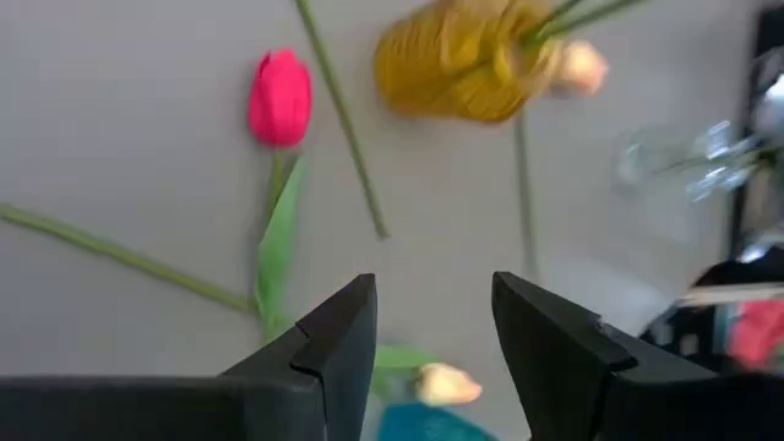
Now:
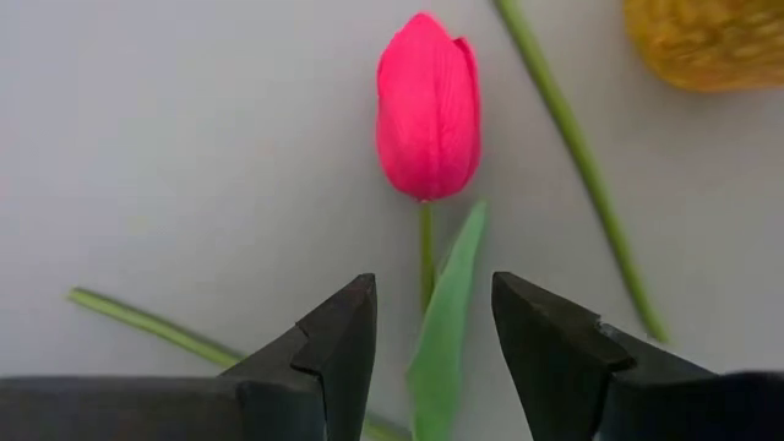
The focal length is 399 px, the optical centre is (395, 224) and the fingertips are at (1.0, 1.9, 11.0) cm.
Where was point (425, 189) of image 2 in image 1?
[283, 140]
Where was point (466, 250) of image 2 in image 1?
[293, 183]
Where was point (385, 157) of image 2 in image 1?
[254, 122]
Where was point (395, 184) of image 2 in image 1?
[258, 137]
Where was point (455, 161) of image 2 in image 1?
[298, 128]
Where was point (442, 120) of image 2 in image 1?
[295, 107]
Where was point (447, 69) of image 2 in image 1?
[299, 82]
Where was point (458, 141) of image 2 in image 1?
[300, 119]
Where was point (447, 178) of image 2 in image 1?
[294, 136]
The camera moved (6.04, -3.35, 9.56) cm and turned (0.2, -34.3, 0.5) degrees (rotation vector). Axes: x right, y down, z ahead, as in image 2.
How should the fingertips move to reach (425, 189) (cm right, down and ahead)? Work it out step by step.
In image 1: (283, 140)
Lens distortion: small
Corrected for the turn = (283, 140) rotated by (-0.2, 34.3, -0.5) degrees = (529, 140)
Disparity in x = 529 − 425 = 104 px
Pixels from centre = 529 − 395 = 134 px
Depth = (focal length × move right − pixels from centre × move ahead) / disparity = (399 × 6.04 − 134 × 9.56) / 104 = (2409.96 − 1281.04) / 104 = 1128.92 / 104 = 10.9 cm
Right of the camera = (x − centre x) × depth / focal length = (425 − 395) × 10.9 / 399 = 0.8 cm
Down from the camera = (y − centre y) × depth / focal length = (189 − 224) × 10.9 / 399 = -1.0 cm
Offset = (right, down, depth) − fingertips = (0.8, -1.0, 10.9) − (1.0, 1.9, 11.0) = (-0.2, -2.9, -0.1) cm
Is that point where the fingertips would close? no
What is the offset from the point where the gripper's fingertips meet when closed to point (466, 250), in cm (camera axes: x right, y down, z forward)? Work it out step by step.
In image 1: (293, 183)
Lens distortion: small
Corrected for the turn = (293, 183) rotated by (-0.2, 34.3, -0.5) degrees = (540, 183)
Disparity in x = 540 − 466 = 74 px
Pixels from centre = 540 − 395 = 145 px
Depth = (focal length × move right − pixels from centre × move ahead) / disparity = (399 × 6.04 − 145 × 9.56) / 74 = (2409.96 − 1386.2) / 74 = 1023.76 / 74 = 13.8 cm
Right of the camera = (x − centre x) × depth / focal length = (466 − 395) × 13.8 / 399 = 2.5 cm
Down from the camera = (y − centre y) × depth / focal length = (250 − 224) × 13.8 / 399 = 0.9 cm
Offset = (right, down, depth) − fingertips = (2.5, 0.9, 13.8) − (1.0, 1.9, 11.0) = (1.5, -1.0, 2.8) cm
Is that point where the fingertips would close? no
